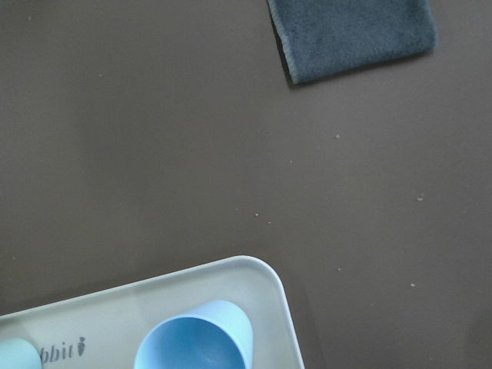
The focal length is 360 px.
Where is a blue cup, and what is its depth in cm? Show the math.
Pixel: (209, 337)
Opposite edges: (147, 334), (252, 334)
Apparent span = 252 - 147 = 105 px
True span ~ 8.6 cm
Distance = focal length * true span / apparent span = 360 * 8.6 / 105 = 29.5 cm
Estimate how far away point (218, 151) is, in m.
0.336
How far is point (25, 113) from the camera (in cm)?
37.4
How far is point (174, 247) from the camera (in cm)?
33.6
